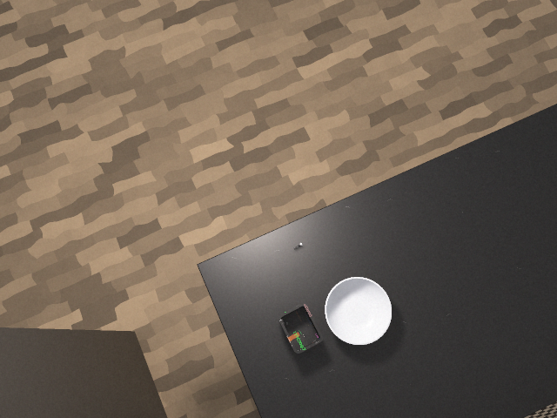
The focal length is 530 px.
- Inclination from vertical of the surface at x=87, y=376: 0°
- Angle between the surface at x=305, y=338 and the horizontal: 0°
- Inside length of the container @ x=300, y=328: 8 centimeters
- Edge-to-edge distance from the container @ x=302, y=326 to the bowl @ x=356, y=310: 2 centimeters
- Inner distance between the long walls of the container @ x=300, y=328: 6 centimeters
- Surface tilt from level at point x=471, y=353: 0°
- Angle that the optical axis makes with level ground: 77°
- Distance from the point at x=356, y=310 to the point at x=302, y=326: 12 centimeters
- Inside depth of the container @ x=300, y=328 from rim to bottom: 5 centimeters
